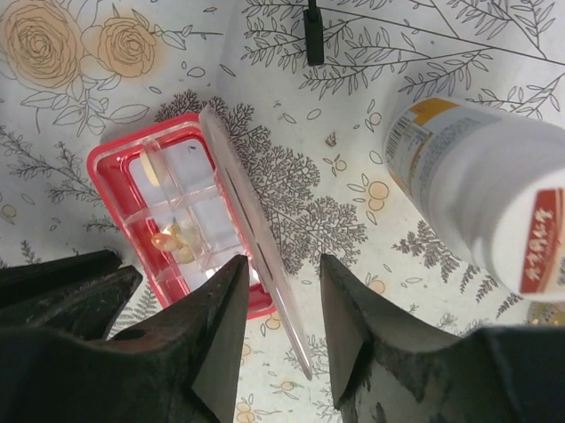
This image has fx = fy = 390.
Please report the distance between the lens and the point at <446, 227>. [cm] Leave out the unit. 12.0
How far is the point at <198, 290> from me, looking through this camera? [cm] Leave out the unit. 10.6
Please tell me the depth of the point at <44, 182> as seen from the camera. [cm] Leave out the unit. 20.7
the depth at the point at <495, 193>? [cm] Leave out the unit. 9.8
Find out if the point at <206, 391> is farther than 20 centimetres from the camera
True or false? False.
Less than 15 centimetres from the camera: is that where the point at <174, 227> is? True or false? False.
